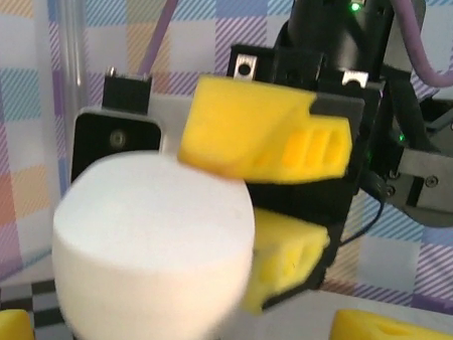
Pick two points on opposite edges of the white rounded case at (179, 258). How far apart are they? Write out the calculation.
True size ~ 3.8 cm
Edge pixels: (52, 258), (252, 258)
Size in the image = 252 - 52 = 200 px
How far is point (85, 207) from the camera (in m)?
0.078
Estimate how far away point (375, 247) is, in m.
0.653
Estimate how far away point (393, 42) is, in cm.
21.7
